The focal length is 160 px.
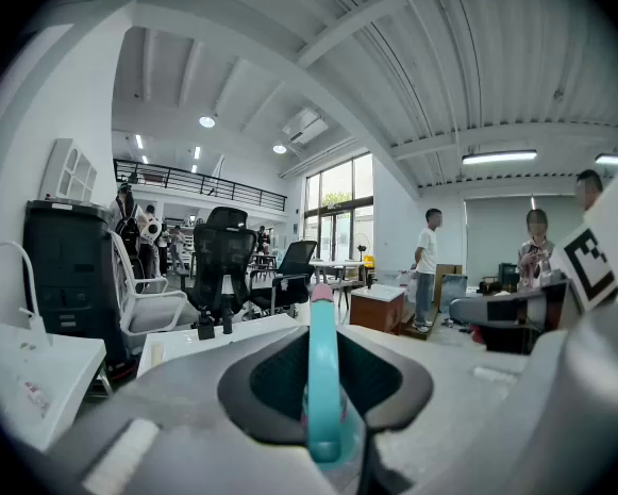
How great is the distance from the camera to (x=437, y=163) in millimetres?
2123

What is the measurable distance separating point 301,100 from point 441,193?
458.4 centimetres

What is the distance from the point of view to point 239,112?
4.336 meters

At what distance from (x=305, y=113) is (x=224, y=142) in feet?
10.622

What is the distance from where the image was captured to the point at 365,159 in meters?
4.466

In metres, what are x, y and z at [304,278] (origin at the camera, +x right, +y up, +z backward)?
(-0.039, -0.277, -1.418)

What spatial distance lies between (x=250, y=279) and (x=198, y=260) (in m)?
0.620

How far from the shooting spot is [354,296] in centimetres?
150.2

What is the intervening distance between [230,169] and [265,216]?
2.304 meters

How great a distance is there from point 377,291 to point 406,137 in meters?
2.111

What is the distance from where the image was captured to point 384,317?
126.3 cm

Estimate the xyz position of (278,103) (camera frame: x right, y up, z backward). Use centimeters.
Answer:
(-101.5, 449.5, -396.7)

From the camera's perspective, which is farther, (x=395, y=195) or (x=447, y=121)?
(x=395, y=195)

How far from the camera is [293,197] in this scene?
6592 millimetres

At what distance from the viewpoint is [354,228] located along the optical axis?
4717 millimetres

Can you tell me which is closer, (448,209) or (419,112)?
(419,112)

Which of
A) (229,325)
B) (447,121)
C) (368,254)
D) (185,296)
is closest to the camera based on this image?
(229,325)

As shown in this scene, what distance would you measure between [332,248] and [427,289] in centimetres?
359.1

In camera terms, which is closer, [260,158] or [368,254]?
[368,254]

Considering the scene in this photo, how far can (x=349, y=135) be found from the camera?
423.8cm

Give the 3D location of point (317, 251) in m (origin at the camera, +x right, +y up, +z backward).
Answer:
(0.307, -0.157, -5.764)

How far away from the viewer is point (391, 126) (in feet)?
5.250

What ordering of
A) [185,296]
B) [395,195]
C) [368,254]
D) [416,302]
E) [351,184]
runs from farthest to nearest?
[351,184]
[368,254]
[395,195]
[416,302]
[185,296]
